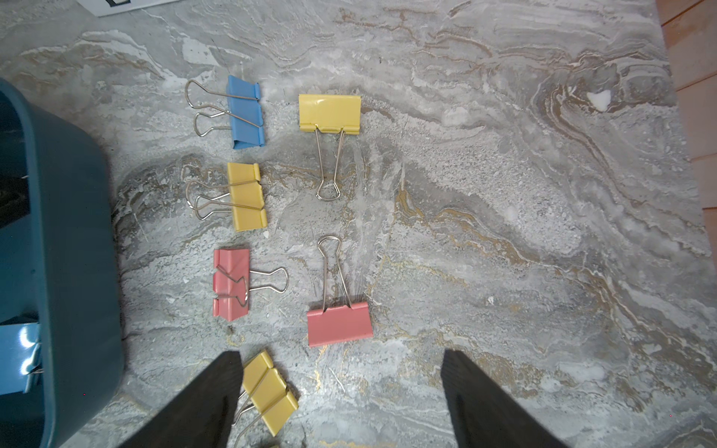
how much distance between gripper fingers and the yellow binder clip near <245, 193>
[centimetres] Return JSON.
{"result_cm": 15.3}
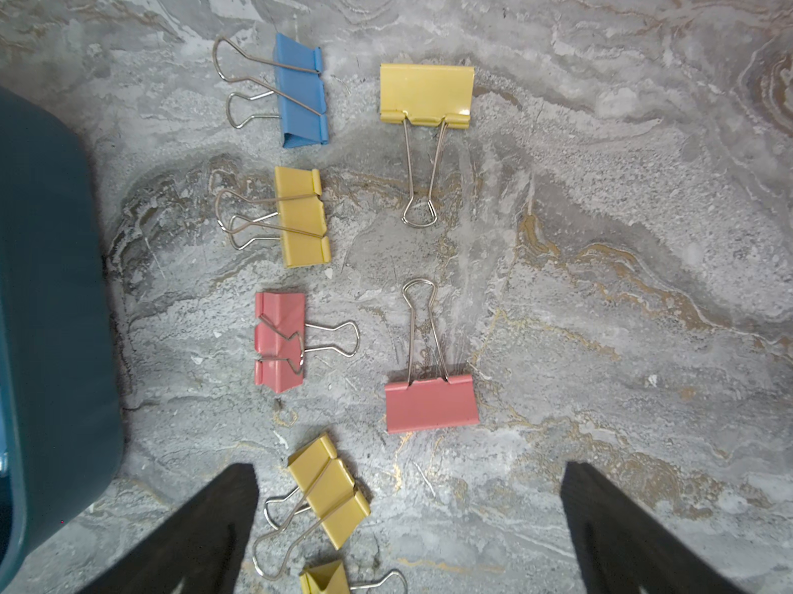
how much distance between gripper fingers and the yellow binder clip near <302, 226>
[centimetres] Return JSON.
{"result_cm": 14.0}
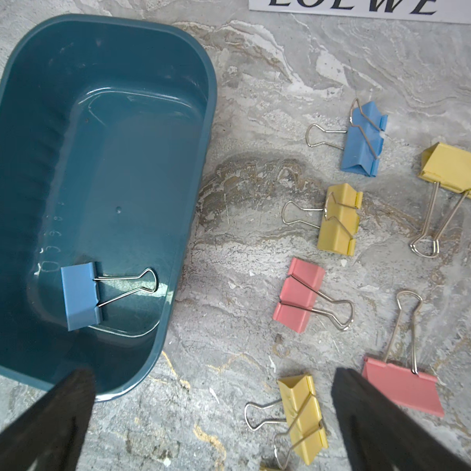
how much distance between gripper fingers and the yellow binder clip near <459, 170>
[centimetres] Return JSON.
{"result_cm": 23.9}
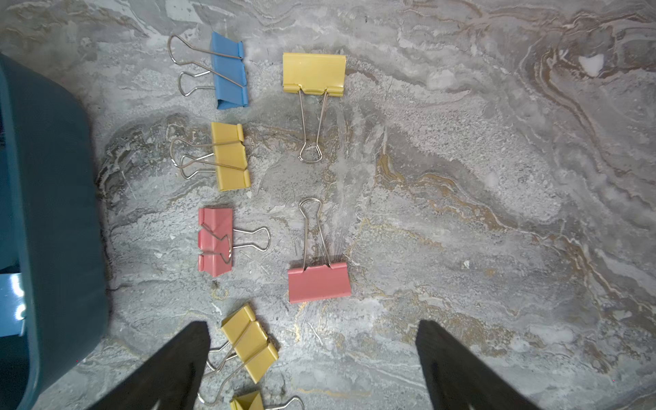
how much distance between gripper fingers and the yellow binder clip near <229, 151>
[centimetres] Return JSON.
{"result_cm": 14.8}
